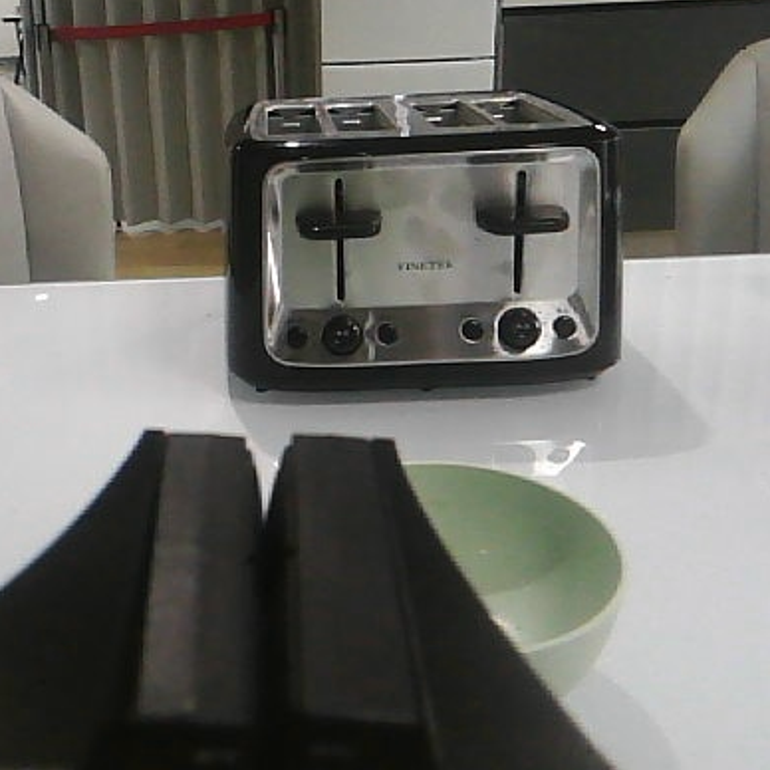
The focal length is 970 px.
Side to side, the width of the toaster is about 25 cm.
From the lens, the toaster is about 63 cm away.
